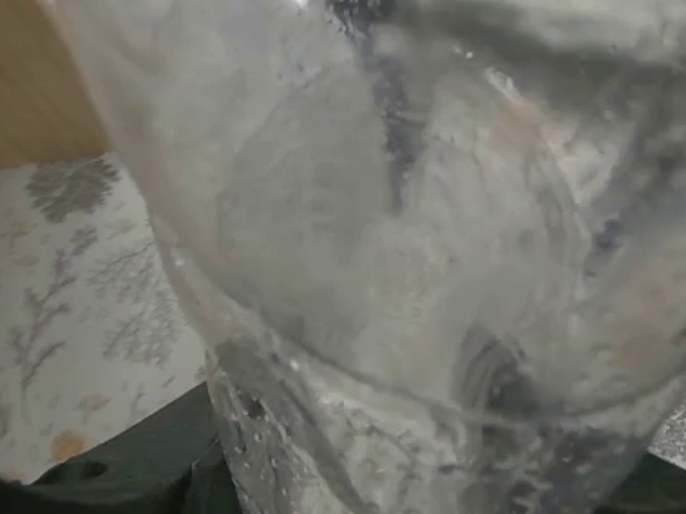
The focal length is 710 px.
The range from the camera to point [29, 69] is 0.420 m.
The distance from the camera to point [11, 433] comes out to 0.431 m.
Taking depth into account, point [11, 433] and point [176, 315] are 0.116 m apart.
Between point [176, 315] and point [681, 456], the more distant from the lens is point [176, 315].
Along the camera's viewing axis, point [22, 113] is 0.454 m out.
The depth of point [8, 102] is 0.442 m.
From the viewpoint of this photo, point [47, 362] is 0.447 m away.
